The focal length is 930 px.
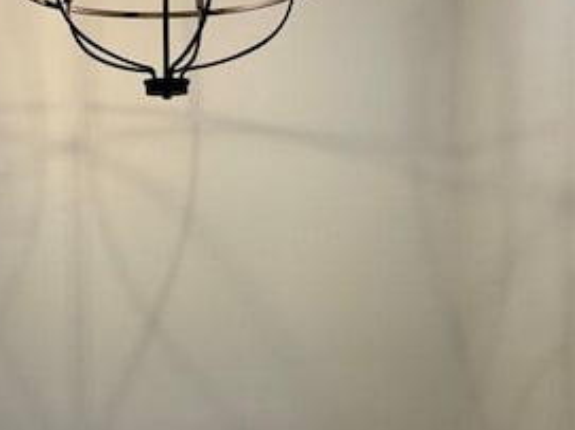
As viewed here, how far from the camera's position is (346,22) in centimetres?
380

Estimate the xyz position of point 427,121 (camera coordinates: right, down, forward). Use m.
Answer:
(0.57, -0.38, 3.97)

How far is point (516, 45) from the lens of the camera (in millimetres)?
3705

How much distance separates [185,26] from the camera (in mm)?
3456

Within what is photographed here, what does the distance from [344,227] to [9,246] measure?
135cm

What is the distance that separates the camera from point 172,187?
3505 millimetres

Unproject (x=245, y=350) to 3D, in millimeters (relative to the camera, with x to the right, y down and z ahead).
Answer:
(-169, 532, 3648)

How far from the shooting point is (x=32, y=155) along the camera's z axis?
10.8 ft

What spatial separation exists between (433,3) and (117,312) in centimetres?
182

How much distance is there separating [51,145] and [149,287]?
64 centimetres

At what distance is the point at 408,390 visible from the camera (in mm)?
3968

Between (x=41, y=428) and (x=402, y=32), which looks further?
(x=402, y=32)

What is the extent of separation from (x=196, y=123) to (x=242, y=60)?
0.31 metres

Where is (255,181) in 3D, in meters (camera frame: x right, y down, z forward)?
(-0.13, -0.13, 3.65)

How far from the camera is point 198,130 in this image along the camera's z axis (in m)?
3.55

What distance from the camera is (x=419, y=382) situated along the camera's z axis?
3987 millimetres

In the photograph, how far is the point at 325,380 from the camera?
12.5 feet

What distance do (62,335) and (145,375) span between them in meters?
0.36

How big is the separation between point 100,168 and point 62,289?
466 mm
